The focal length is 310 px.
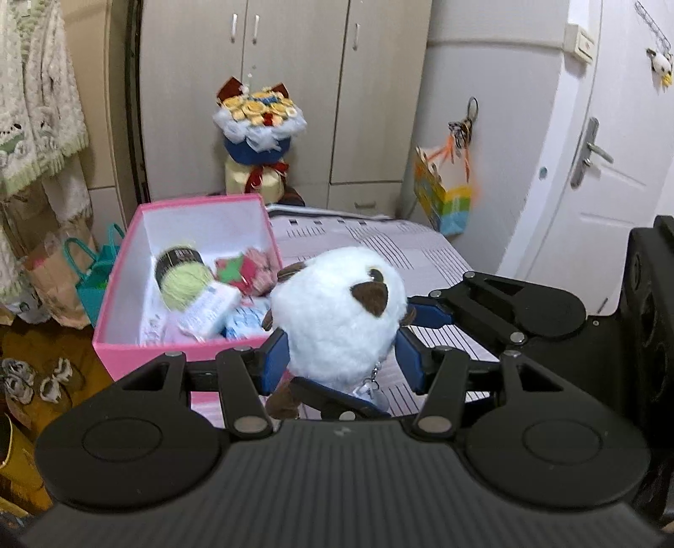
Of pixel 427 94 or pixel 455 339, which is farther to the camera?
pixel 427 94

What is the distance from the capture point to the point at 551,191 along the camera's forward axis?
73.1 cm

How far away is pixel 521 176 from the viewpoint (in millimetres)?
740

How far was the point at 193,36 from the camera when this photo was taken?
735 mm

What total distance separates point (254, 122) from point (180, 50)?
0.42 m

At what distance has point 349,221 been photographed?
0.70 metres

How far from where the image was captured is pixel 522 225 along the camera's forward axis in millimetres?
784

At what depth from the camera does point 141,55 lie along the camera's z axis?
699 millimetres

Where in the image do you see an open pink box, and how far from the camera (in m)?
(127, 261), 0.342 m

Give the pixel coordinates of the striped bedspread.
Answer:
[379,245]

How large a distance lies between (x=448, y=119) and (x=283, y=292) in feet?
3.64

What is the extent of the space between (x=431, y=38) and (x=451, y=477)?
56.23 inches

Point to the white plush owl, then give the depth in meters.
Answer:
[341,312], 0.136 meters

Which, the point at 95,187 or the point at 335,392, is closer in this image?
the point at 335,392

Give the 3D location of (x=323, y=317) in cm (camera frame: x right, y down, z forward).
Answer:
(-0.7, 2.5, 13.6)

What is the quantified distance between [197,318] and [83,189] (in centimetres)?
109.6

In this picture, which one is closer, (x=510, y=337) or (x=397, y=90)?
(x=510, y=337)

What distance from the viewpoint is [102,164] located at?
0.93 m

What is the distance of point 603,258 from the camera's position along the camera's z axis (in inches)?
38.53

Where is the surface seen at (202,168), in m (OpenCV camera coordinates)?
(-0.491, -0.329, 1.015)
